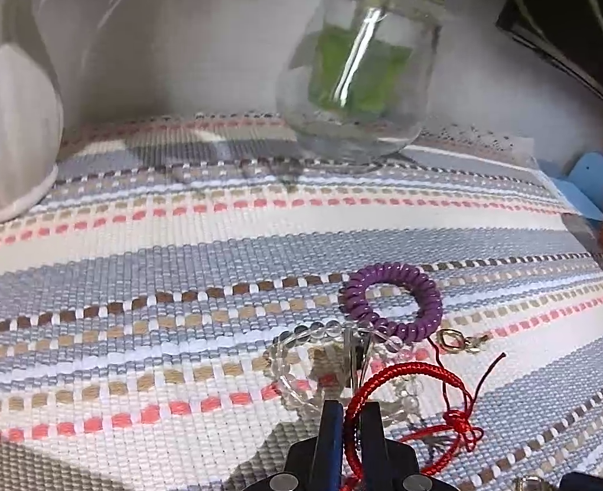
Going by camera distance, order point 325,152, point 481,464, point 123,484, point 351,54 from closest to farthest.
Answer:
point 123,484 → point 481,464 → point 351,54 → point 325,152

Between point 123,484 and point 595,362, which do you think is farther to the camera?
point 595,362

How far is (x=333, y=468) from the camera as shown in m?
0.080

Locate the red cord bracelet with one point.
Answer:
[410, 384]

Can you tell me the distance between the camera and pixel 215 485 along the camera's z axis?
108 millimetres

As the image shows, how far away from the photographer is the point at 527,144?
446mm

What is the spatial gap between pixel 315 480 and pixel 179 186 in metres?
0.207

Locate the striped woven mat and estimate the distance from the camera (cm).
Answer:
[127,277], 17.2 cm

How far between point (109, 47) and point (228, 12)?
0.107 meters

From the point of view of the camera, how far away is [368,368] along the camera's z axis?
157mm

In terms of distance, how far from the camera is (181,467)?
111 millimetres

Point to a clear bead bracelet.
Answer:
(298, 361)

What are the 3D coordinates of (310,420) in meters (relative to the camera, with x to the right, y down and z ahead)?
(0.002, 0.069, 0.134)

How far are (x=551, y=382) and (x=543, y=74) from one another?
1.423ft

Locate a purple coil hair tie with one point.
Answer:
(391,304)

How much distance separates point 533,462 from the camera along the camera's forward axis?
12.7 centimetres

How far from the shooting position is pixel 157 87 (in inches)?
11.85

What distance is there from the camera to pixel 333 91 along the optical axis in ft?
0.868

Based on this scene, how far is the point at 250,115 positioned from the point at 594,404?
1.213 feet

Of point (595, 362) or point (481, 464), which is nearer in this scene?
point (481, 464)

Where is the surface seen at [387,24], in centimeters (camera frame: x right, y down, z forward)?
(5.3, -16.0, 22.1)
